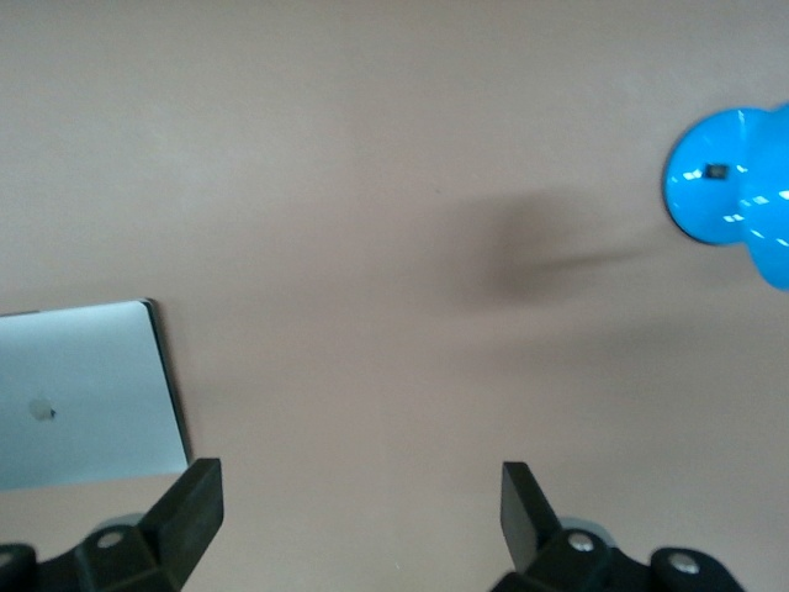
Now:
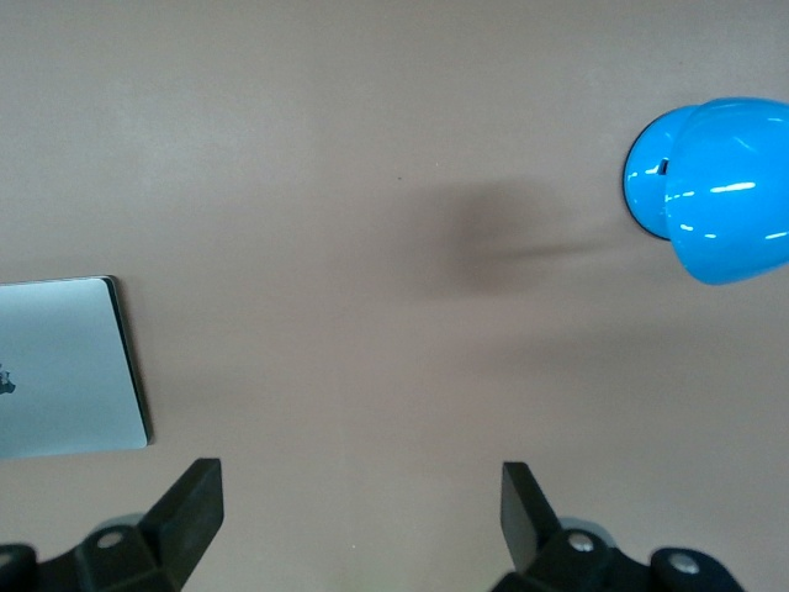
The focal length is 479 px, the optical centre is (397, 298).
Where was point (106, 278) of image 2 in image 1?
[146, 301]
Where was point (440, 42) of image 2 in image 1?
[476, 55]
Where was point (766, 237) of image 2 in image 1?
out of view
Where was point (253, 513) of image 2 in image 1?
[295, 535]
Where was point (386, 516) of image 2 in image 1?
[430, 533]
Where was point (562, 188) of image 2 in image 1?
[602, 195]
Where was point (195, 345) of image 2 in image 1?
[235, 366]
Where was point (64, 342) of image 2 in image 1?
[104, 366]
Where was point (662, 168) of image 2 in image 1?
[707, 172]
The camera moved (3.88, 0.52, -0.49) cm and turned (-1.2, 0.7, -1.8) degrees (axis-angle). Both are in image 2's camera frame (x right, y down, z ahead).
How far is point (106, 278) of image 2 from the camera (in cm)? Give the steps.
In image 1: (146, 301)
Lens distortion: small
Without the rotation = (146, 301) rotated by (1.2, -0.7, 1.8) degrees = (139, 283)
Shift in x = 139 - 106 = 33 px
Pixels from centre = 139 - 397 = -258 px
Depth = (focal length × move right - pixels from centre × move ahead) / shift = (479 × 3.88 - (-258) × (-0.49)) / 33 = (1858.52 - 126.42) / 33 = 1732.1 / 33 = 52.5 cm
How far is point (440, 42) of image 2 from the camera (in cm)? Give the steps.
In image 1: (476, 55)
Lens distortion: small
Without the rotation = (476, 55) rotated by (1.2, -0.7, 1.8) degrees = (479, 45)
Shift in x = 479 - 440 = 39 px
Pixels from centre = 479 - 397 = 82 px
Depth = (focal length × move right - pixels from centre × move ahead) / shift = (479 × 3.88 - 82 × (-0.49)) / 39 = (1858.52 - (-40.18)) / 39 = 1898.7 / 39 = 48.7 cm
